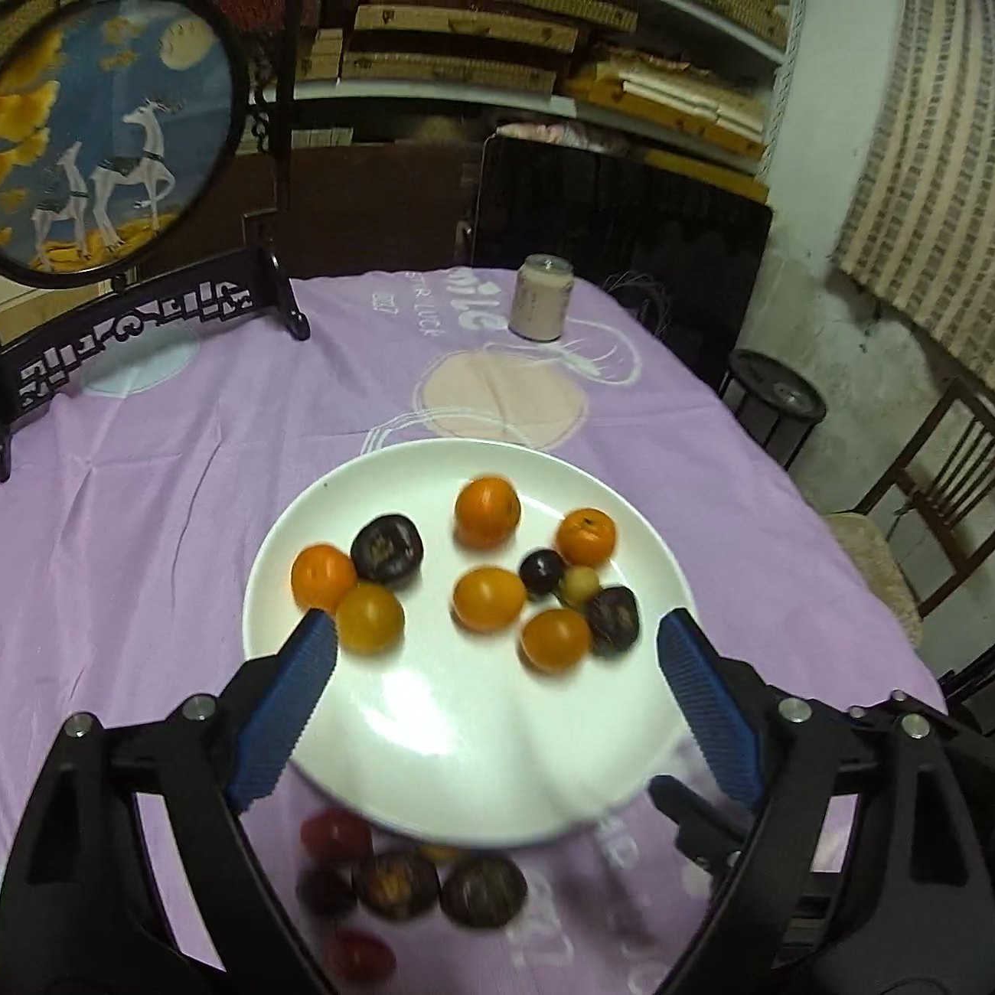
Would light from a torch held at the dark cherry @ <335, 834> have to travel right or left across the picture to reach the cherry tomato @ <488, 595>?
Right.

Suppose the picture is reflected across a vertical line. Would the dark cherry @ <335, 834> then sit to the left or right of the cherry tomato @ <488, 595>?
Right.

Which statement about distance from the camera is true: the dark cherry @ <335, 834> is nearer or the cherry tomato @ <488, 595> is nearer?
The dark cherry is nearer.

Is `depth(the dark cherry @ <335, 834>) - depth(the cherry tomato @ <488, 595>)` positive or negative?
Negative.

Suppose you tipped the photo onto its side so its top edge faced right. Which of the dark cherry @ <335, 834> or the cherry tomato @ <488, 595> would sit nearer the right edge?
The cherry tomato.

